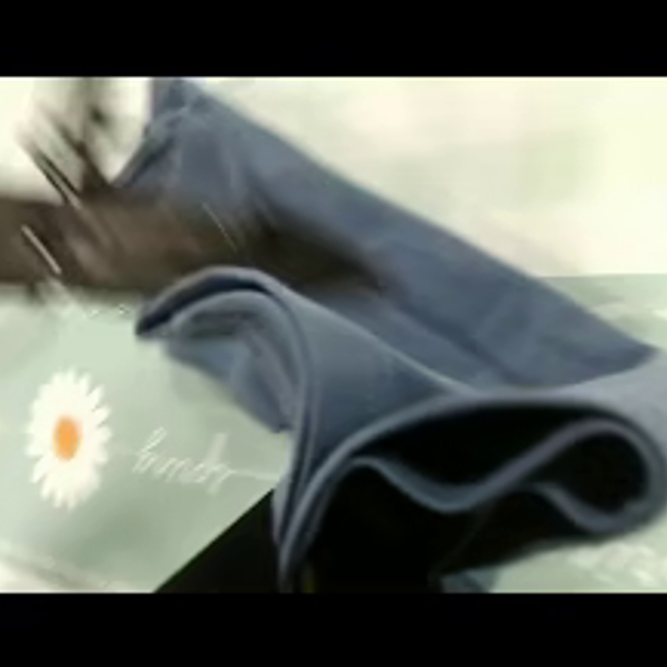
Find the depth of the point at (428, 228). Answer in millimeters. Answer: 438 millimeters.
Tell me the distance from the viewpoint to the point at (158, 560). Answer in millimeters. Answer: 542 millimeters.
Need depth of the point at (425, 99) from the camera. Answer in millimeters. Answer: 453 millimeters.
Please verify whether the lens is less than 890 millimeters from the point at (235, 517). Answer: Yes.
